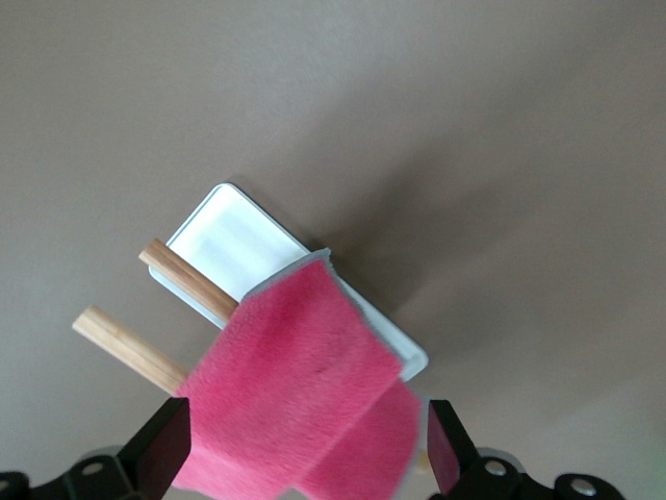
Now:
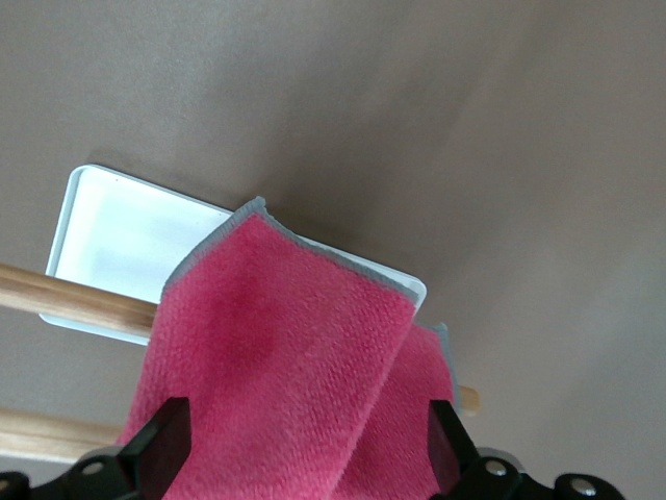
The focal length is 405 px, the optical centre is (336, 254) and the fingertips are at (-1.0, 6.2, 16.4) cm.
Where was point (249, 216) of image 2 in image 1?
[315, 260]
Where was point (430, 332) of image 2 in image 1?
[417, 398]
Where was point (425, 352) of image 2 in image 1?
[406, 412]
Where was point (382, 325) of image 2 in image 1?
[377, 375]
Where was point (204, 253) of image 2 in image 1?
[277, 281]
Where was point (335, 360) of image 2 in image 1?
[337, 387]
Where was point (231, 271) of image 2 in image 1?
[289, 297]
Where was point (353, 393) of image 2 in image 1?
[342, 413]
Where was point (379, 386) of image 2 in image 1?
[360, 415]
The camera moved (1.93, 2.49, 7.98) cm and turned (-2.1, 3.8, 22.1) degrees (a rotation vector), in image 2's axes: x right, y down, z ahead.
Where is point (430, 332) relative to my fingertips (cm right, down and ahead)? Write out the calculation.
In image 1: (417, 398)
Lens distortion: small, but the parallax is too slight for a reliable depth
Estimated depth ≈ 21.7 cm
Right of the camera = (x − centre x) × depth ÷ focal length = (430 − 336) × 21.7 ÷ 405 = 5.0 cm
Down from the camera = (y − centre y) × depth ÷ focal length = (332 − 254) × 21.7 ÷ 405 = 4.2 cm
From the fingertips = (right, down, depth) − fingertips = (5.0, 4.2, 21.7) − (-1.0, 6.2, 16.4) = (6.0, -2.0, 5.3) cm
Would the fingertips close on that exact spot? no
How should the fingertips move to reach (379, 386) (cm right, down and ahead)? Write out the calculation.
In image 1: (360, 415)
Lens distortion: small, but the parallax is too slight for a reliable depth
Estimated depth ≈ 14.9 cm
Right of the camera = (x − centre x) × depth ÷ focal length = (379 − 336) × 14.9 ÷ 405 = 1.6 cm
Down from the camera = (y − centre y) × depth ÷ focal length = (386 − 254) × 14.9 ÷ 405 = 4.9 cm
From the fingertips = (right, down, depth) − fingertips = (1.6, 4.9, 14.9) − (-1.0, 6.2, 16.4) = (2.6, -1.3, -1.5) cm
Would the fingertips close on that exact spot? maybe
